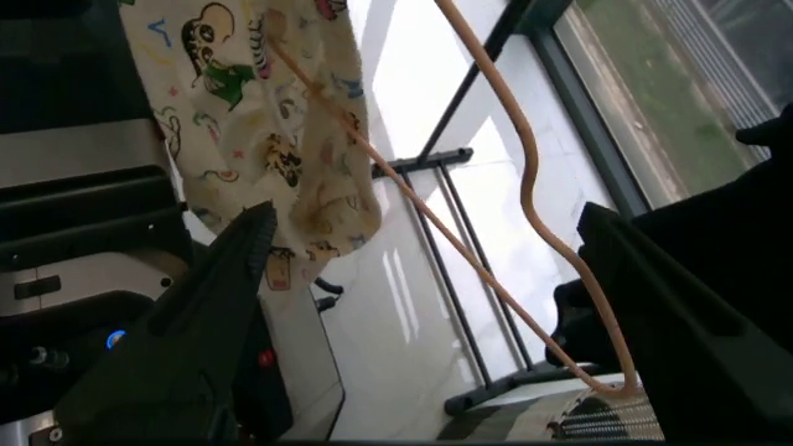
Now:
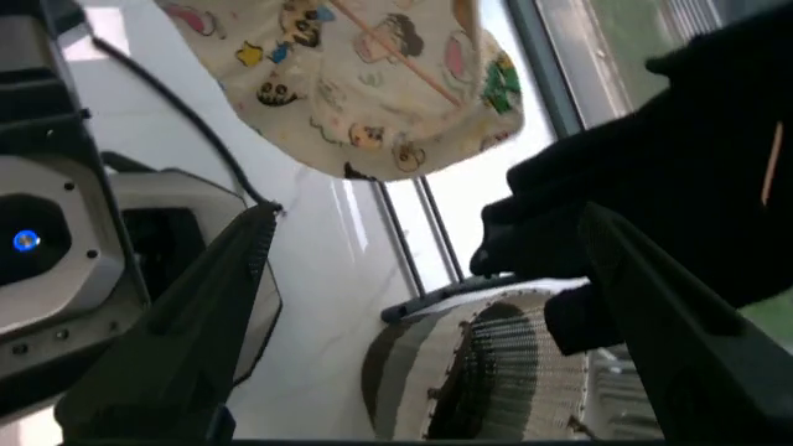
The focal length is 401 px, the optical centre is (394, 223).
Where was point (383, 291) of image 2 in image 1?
[445, 380]
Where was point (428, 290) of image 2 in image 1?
[494, 378]
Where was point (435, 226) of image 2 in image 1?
[496, 305]
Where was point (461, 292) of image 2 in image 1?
[531, 382]
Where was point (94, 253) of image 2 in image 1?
hidden
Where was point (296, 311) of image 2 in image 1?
[358, 403]
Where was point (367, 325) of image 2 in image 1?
[429, 418]
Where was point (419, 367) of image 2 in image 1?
out of view
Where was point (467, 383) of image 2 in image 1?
out of view
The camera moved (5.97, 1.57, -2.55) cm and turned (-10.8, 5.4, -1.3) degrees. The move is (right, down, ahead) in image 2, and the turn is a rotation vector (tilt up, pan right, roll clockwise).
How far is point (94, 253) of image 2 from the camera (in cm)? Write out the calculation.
In image 1: hidden, so can't triangulate
Estimated depth: about 33.7 cm
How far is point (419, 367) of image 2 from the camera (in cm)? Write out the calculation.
In image 1: out of view, so can't triangulate
Estimated depth: about 77.1 cm
